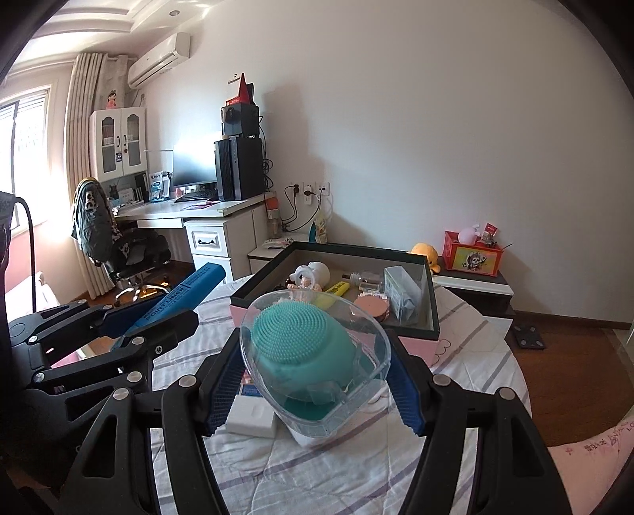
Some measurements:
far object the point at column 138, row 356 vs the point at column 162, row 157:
the point at column 162, row 157
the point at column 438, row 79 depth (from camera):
938 mm
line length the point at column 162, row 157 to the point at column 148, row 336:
2397 mm
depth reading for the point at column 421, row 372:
77 mm
